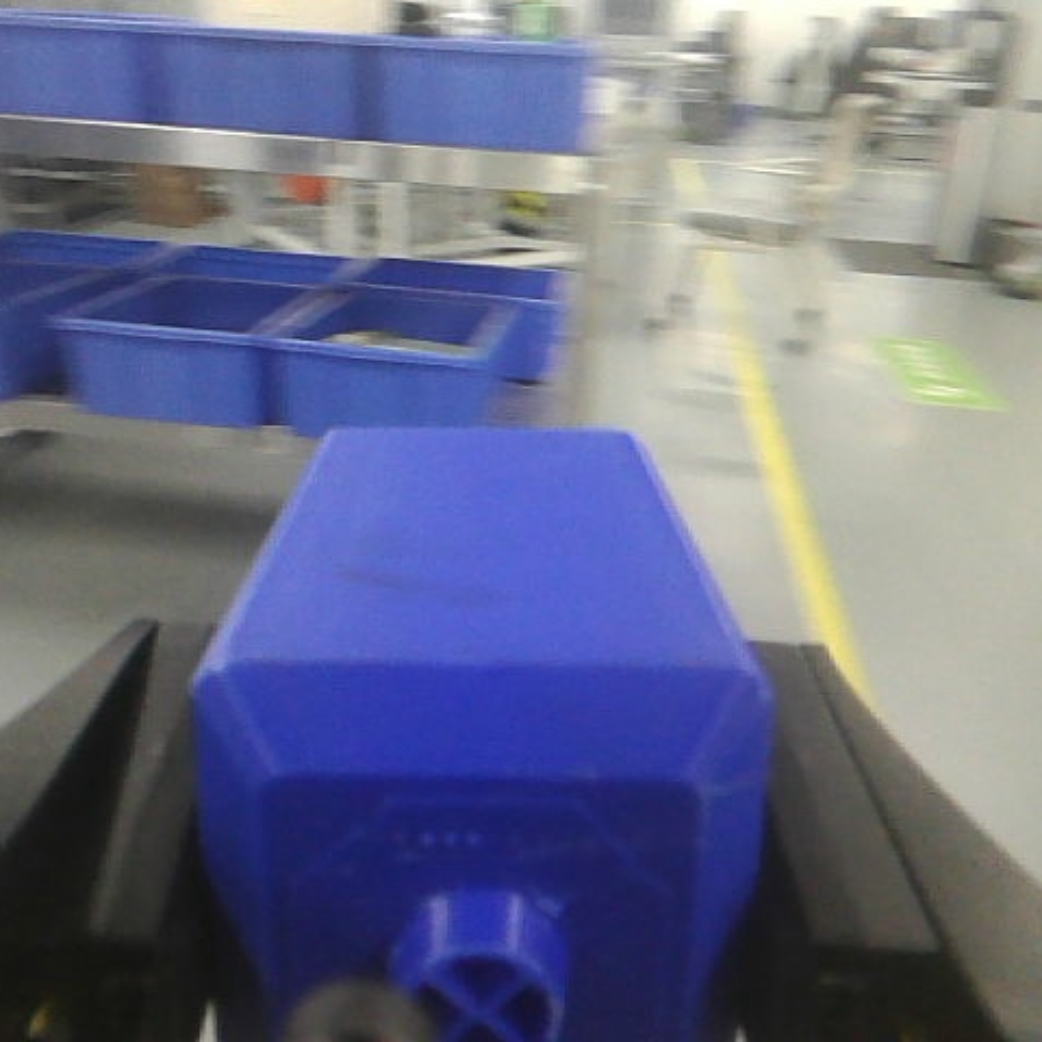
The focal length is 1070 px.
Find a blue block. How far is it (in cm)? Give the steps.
Location: (483, 695)
Endpoints: (196, 734), (769, 734)
Size in pixels = 769 - 196 = 573 px
Actual size: about 4.3 cm
Depth = focal length * actual size / size in pixels = 1070 * 4.3 / 573 = 8.0 cm
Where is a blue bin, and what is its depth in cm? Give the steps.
Location: (170, 348)
Endpoints: (64, 343), (266, 356)
Size in pixels = sqrt((266 - 64)^2 + (356 - 343)^2) = 202 px
Actual size: about 36.3 cm
Depth = focal length * actual size / size in pixels = 1070 * 36.3 / 202 = 192.3 cm
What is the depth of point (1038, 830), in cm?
158.2
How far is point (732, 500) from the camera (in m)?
2.599
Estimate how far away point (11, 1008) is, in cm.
7.3
